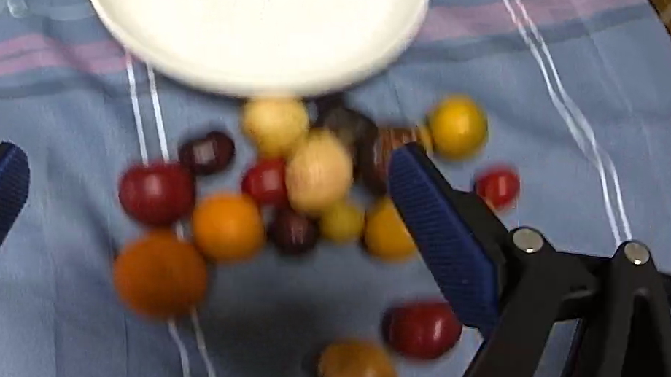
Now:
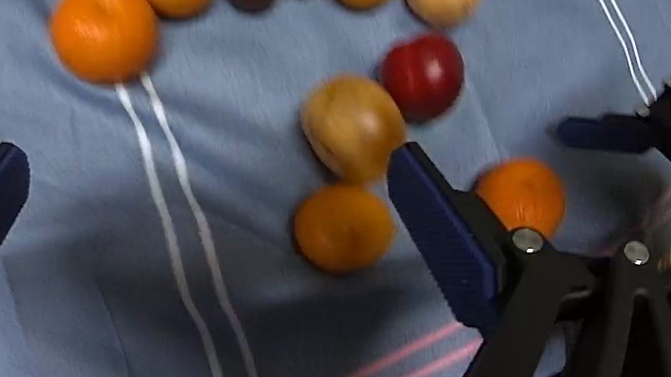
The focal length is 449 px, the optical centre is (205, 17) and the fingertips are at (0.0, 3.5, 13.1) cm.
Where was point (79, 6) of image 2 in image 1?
[141, 257]
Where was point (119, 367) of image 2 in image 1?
out of view
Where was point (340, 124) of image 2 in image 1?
out of view
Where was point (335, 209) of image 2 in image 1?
out of view
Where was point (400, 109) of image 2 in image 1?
[399, 361]
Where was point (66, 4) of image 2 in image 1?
[129, 250]
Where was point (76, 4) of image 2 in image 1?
[138, 254]
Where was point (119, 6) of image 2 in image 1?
[176, 267]
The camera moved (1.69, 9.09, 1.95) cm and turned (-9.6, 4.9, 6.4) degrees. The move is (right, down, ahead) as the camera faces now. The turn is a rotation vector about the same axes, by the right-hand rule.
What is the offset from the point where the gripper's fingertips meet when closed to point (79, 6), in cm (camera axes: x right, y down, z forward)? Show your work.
Same point in image 1: (141, 257)
Lens distortion: too large to triangulate
Estimated depth ≈ 17.6 cm
Right of the camera ≈ -5.1 cm
Down from the camera ≈ -0.5 cm
From the fingertips = (right, down, depth) - fingertips = (-5.1, -0.5, 17.6) - (0.0, 3.5, 13.1) = (-5.1, -4.0, 4.5) cm
Between the fingers? no
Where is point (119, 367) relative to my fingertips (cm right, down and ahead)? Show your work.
Same point in image 1: out of view, so can't triangulate
Estimated depth ≈ 13.2 cm
Right of the camera ≈ -3.4 cm
Down from the camera ≈ 13.6 cm
From the fingertips = (right, down, depth) - fingertips = (-3.4, 13.6, 13.2) - (0.0, 3.5, 13.1) = (-3.4, 10.1, 0.1) cm
Between the fingers? no
